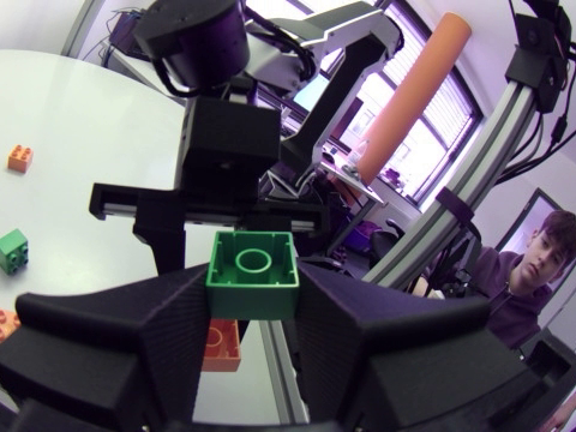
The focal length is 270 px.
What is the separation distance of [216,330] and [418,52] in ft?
10.788

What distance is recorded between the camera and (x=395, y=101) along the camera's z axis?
2.103m

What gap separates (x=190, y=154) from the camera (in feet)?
0.375

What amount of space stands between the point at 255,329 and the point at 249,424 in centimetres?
12.9

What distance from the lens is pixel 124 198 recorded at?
0.146 metres

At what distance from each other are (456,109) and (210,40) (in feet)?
12.872

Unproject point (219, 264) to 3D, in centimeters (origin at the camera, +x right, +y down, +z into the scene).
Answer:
(-2.8, 2.0, 10.7)

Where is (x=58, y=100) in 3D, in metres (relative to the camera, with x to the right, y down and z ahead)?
(-0.480, -0.241, 0.384)

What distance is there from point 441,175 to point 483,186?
12.582ft

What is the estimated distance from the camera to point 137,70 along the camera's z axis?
0.913 m

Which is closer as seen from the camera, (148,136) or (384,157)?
(148,136)

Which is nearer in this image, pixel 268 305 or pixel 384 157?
pixel 268 305

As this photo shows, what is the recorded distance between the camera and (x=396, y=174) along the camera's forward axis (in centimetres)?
315.1

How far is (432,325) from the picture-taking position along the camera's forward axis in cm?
4.3

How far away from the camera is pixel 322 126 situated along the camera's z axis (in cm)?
44.9

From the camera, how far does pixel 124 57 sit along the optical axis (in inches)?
37.82

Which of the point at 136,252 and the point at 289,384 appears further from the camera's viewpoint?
the point at 136,252

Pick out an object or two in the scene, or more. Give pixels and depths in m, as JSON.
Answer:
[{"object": "orange brick", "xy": [220, 340], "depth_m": 0.143}]
